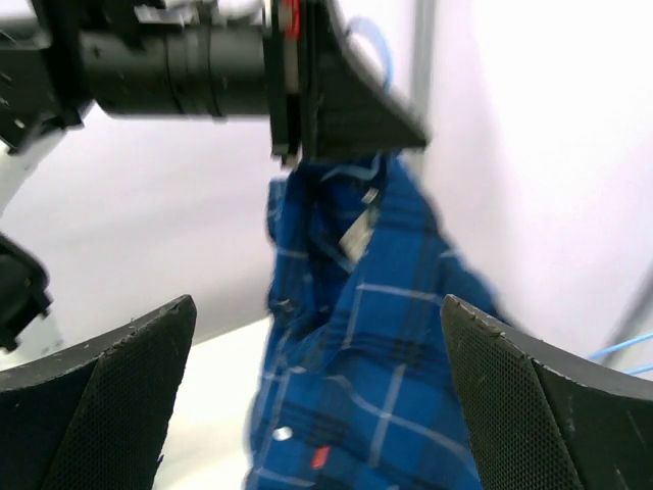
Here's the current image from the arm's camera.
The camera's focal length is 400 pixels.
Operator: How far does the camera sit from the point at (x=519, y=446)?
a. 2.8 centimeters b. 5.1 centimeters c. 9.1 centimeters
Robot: c
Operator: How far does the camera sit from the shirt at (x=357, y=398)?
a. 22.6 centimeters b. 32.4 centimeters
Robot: b
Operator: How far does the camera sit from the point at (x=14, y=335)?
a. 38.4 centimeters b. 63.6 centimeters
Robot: a
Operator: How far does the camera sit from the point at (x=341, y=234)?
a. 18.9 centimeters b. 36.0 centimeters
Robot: b
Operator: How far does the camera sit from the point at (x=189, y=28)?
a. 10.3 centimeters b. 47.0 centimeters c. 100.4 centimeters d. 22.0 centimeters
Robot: d
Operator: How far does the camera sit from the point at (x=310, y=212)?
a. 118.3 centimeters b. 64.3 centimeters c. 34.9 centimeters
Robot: c
